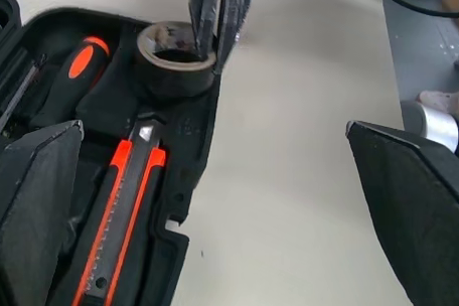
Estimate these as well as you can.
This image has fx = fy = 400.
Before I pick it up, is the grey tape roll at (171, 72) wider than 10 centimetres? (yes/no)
no
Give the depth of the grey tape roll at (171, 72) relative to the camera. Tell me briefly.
Maybe 22.8 centimetres.
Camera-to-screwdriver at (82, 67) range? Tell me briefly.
It's about 25.1 centimetres away.
